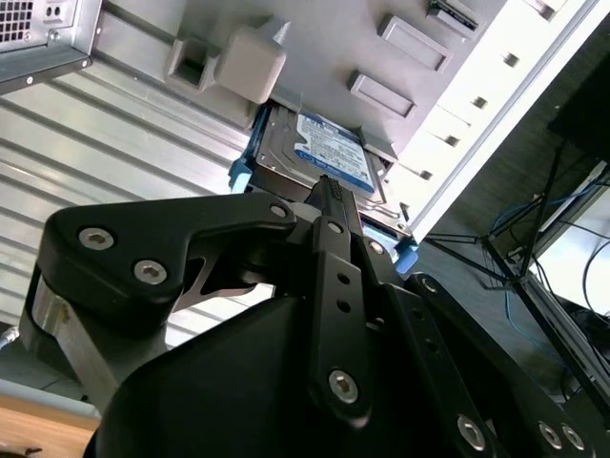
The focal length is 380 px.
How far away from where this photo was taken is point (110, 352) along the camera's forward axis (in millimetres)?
70

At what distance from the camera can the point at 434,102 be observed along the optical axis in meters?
0.325

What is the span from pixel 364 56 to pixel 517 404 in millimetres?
282

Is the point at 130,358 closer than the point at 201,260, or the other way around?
the point at 130,358

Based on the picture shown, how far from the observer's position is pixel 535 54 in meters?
0.310

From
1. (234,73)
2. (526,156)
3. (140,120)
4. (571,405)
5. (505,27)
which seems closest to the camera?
(234,73)

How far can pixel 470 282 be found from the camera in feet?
4.886

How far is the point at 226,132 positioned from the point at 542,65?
280mm

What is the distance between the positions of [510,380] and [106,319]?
3.67 inches

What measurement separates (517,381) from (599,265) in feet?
4.983

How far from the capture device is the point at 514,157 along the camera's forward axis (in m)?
1.208

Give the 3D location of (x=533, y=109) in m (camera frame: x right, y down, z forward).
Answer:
(0.689, -0.350, 1.123)

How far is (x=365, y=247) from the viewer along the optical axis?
0.125 metres

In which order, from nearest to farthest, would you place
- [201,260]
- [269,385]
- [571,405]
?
[269,385] < [201,260] < [571,405]

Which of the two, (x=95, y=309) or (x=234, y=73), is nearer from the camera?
(x=95, y=309)

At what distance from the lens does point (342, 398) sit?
6.5cm

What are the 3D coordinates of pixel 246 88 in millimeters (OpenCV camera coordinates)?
(-29, -69, 189)

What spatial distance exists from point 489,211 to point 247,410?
1415mm

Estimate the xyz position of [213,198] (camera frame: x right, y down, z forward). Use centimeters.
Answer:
(-2.6, -0.8, 10.7)

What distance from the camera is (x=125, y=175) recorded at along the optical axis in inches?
14.57

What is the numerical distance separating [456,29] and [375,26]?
0.060m

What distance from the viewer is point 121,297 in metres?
0.070
